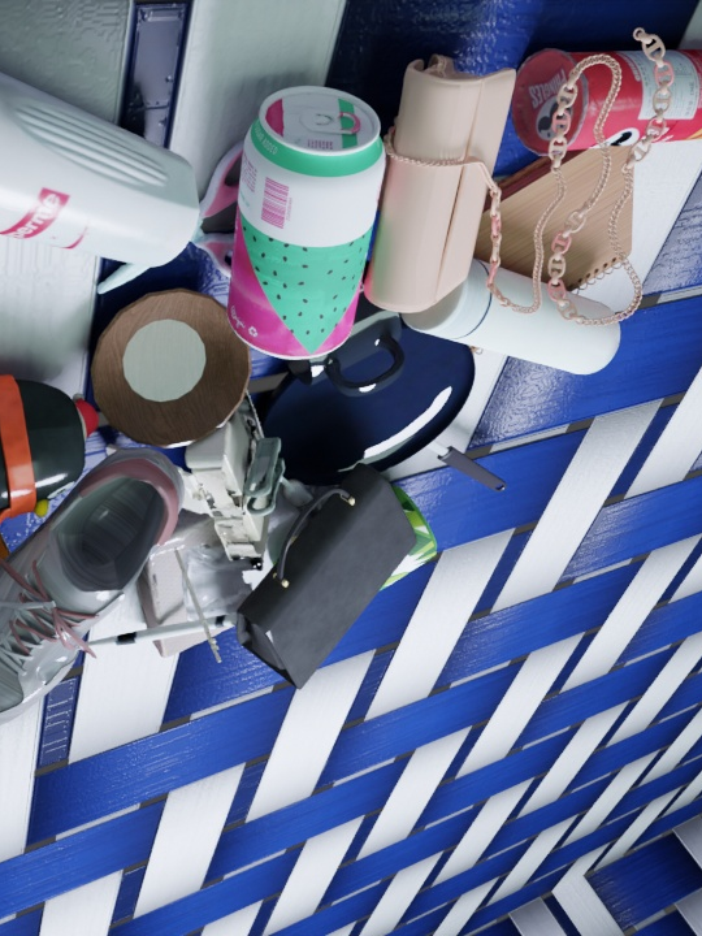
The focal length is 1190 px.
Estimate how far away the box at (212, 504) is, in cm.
92.1
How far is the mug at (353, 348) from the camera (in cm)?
88.7
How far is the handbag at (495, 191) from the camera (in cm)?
77.6
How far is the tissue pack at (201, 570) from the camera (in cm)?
106.6
